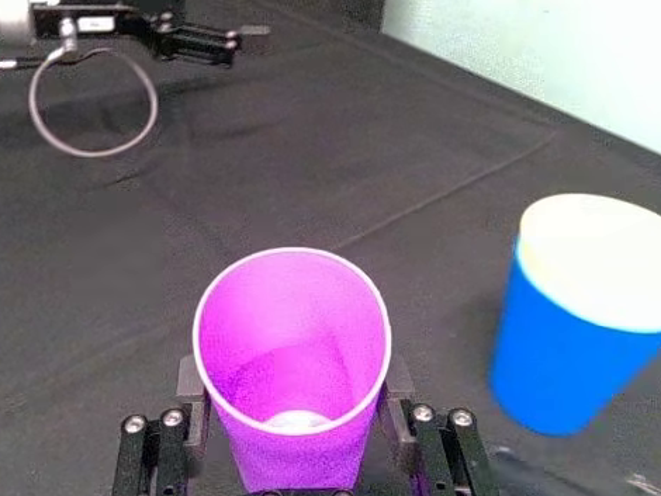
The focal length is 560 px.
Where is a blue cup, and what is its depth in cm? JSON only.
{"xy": [567, 337], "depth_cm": 20.1}
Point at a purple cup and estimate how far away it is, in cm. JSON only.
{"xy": [291, 374], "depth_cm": 20.2}
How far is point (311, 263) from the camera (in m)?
0.177
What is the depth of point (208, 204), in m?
0.381
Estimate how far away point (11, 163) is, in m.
0.421
